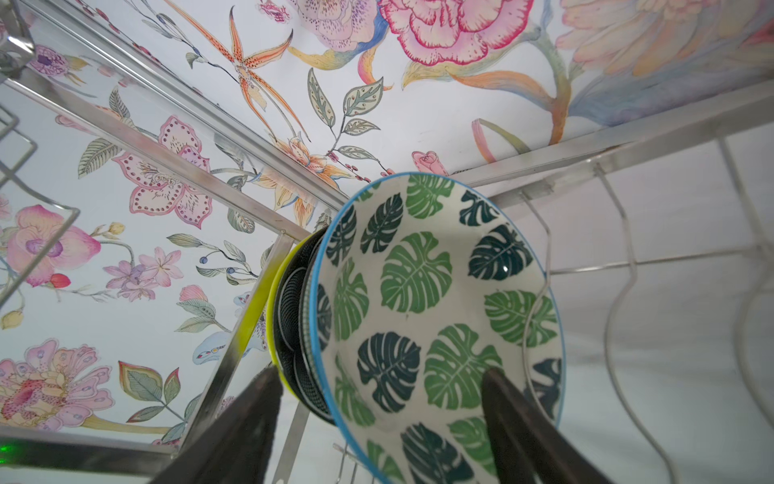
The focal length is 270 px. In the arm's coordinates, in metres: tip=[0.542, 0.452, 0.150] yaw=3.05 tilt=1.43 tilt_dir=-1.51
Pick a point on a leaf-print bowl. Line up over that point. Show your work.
Leaf-print bowl: at (418, 293)
Going straight down, the gripper lands at: (374, 384)
Error right in the picture ≈ -0.004 m
Error up in the picture ≈ 0.060 m
Picture right, in the arm's axes = (cos(yaw), sin(yaw)) = (cos(3.05), sin(3.05)) = (-0.996, 0.091)
Picture up, in the arm's axes = (-sin(yaw), cos(yaw)) = (-0.091, -0.996)
Move = error right * picture right + error up * picture up = -0.004 * (-0.996, 0.091) + 0.060 * (-0.091, -0.996) = (-0.001, -0.060) m
New position = tip + move = (0.542, 0.452) + (-0.001, -0.060) = (0.541, 0.392) m
Distance to move = sqrt((-0.001)^2 + (-0.060)^2) = 0.060 m
Lined up before moving (within 0.02 m)? 0.060 >= 0.02, so no
